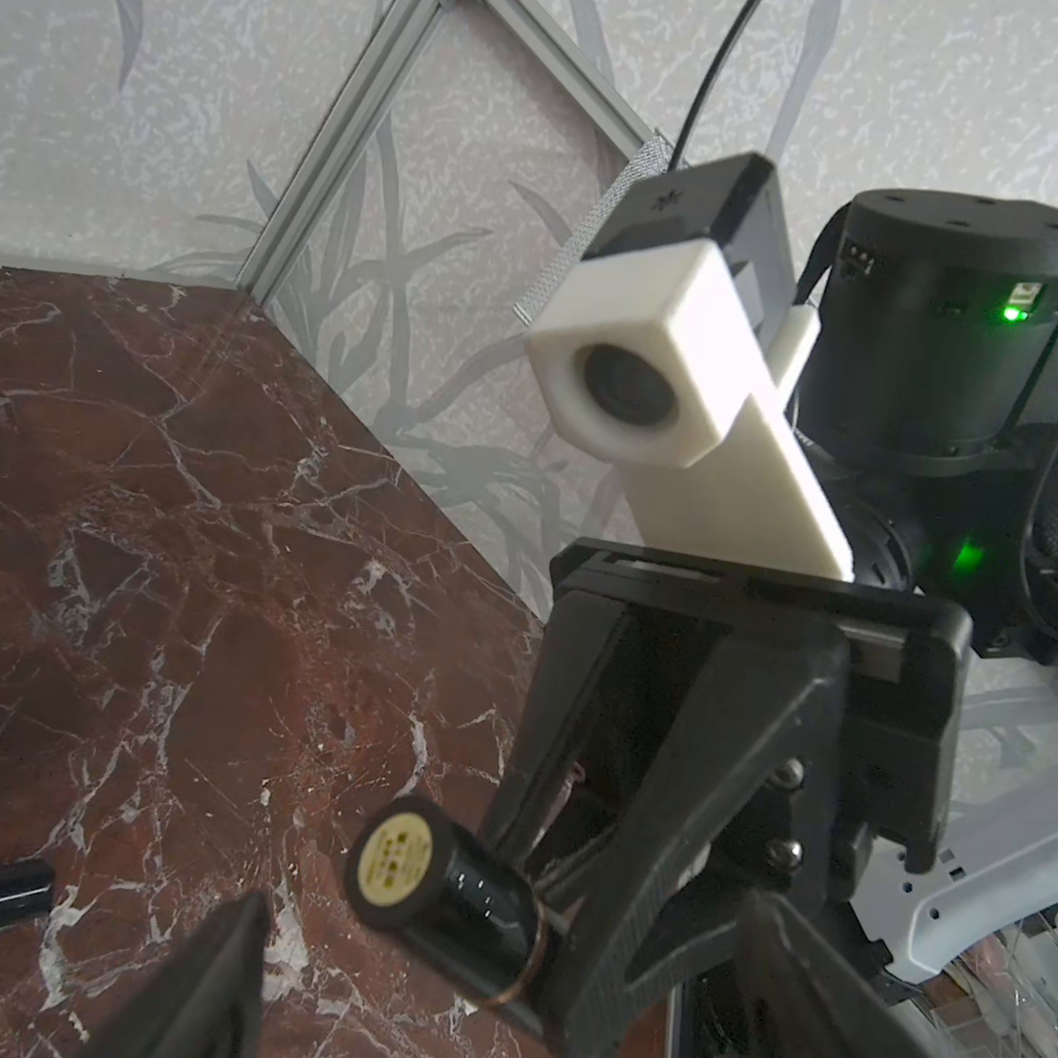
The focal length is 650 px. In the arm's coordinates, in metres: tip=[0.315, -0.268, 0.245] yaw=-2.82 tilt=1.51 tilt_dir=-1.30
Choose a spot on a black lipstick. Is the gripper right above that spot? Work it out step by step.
Black lipstick: pixel (443, 885)
Going straight down, the gripper lands at: (490, 936)
Gap right in the image ≈ -0.012 m
Gap up in the image ≈ 0.000 m
Image right, in the arm's axes = (cos(yaw), sin(yaw)) = (cos(-2.82), sin(-2.82)) = (-0.949, -0.316)
Image up, in the arm's axes = (-sin(yaw), cos(yaw)) = (0.316, -0.949)
Move = gap right · image right + gap up · image up = -0.012 · (-0.949, -0.316) + 0.000 · (0.316, -0.949) = (0.011, 0.004) m
Goal = tip + move = (0.315, -0.268) + (0.011, 0.004) = (0.326, -0.264) m
Length of the move = √(0.011² + 0.004²) = 0.012 m
Lined up (within 0.02 m)? 0.012 < 0.02, so yes
